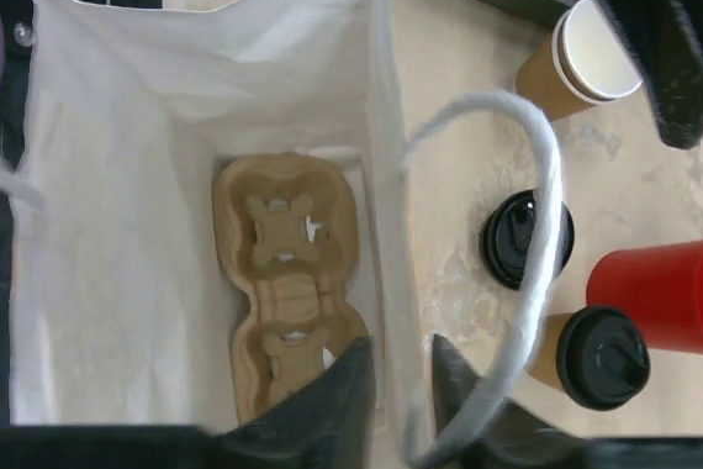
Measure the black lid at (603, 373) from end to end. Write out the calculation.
Actual size ≈ 8.4 cm
Endpoints: (603, 307), (603, 410)
Apparent size = 410 - 307 = 103 px
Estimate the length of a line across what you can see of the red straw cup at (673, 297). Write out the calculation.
Actual size ≈ 9.7 cm
Endpoints: (667, 348), (681, 243)
Apparent size = √((681 - 667)² + (348 - 243)²) = 106 px
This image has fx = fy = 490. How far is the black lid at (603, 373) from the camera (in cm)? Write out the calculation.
Distance = focal length × actual size / apparent size = 490 × 8.4 / 103 = 40.0 cm
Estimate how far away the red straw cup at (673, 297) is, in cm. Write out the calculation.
Distance = focal length × actual size / apparent size = 490 × 9.7 / 106 = 44.8 cm
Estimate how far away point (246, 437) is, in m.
0.08
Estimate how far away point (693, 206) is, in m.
0.57
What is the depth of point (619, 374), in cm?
39.9
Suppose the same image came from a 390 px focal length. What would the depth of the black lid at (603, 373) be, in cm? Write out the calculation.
Distance = focal length × actual size / apparent size = 390 × 8.4 / 103 = 31.8 cm
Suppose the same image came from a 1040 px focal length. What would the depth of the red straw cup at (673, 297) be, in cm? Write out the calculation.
Distance = focal length × actual size / apparent size = 1040 × 9.7 / 106 = 95.2 cm
